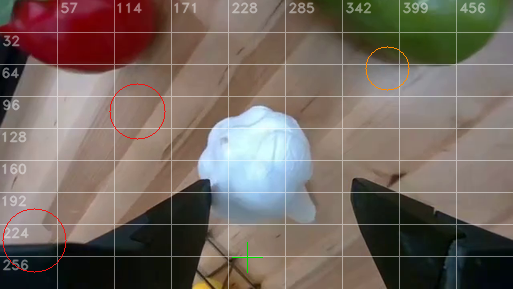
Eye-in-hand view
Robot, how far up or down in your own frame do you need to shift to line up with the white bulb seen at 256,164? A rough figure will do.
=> Up by 1 cm
